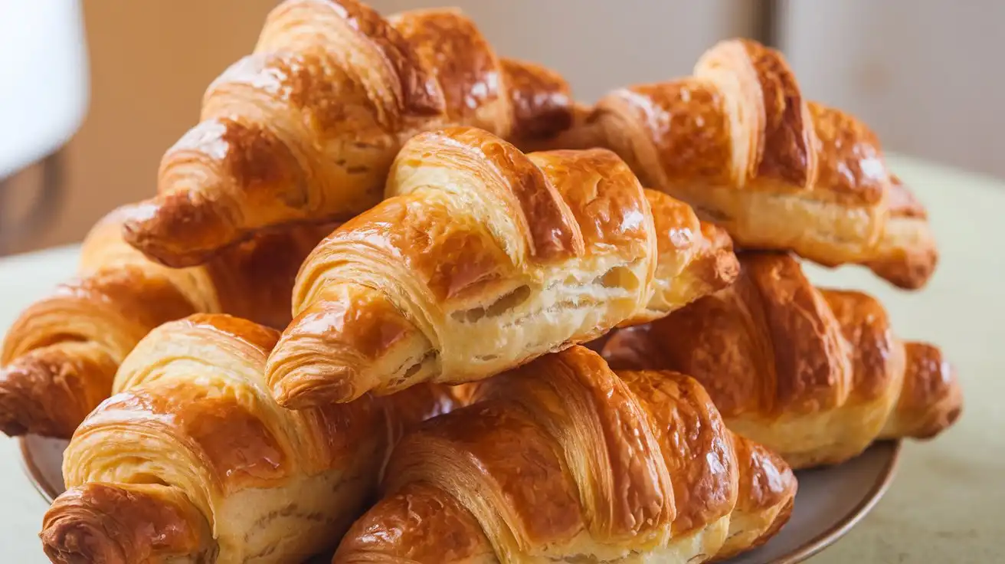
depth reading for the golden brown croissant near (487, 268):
456 millimetres
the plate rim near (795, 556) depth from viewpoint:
484 millimetres
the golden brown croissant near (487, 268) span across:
64 millimetres
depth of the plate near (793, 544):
494 millimetres
